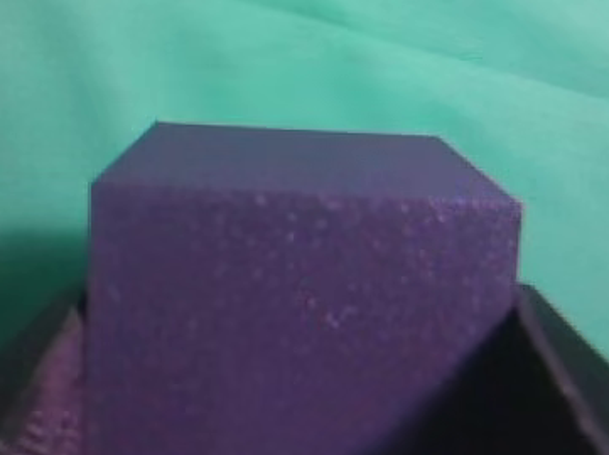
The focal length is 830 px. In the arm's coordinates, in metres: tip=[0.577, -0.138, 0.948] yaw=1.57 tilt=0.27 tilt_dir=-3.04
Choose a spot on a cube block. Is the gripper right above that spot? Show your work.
Cube block: at (294, 312)
Where the gripper would land: (289, 284)
Error right in the picture ≈ 0.001 m
Error up in the picture ≈ 0.002 m
Picture right, in the arm's axes = (cos(yaw), sin(yaw)) = (cos(1.57), sin(1.57)) = (0.001, 1.000)
Picture up, in the arm's axes = (-sin(yaw), cos(yaw)) = (-1.000, 0.001)
Move = error right × picture right + error up × picture up = 0.001 × (0.001, 1.000) + 0.002 × (-1.000, 0.001) = (-0.002, 0.001) m
Target = tip + move = (0.577, -0.138) + (-0.002, 0.001) = (0.575, -0.137) m
Distance to move = √((-0.002)² + 0.001²) = 0.002 m
Lined up (within 0.02 m)? 0.002 < 0.02, so yes
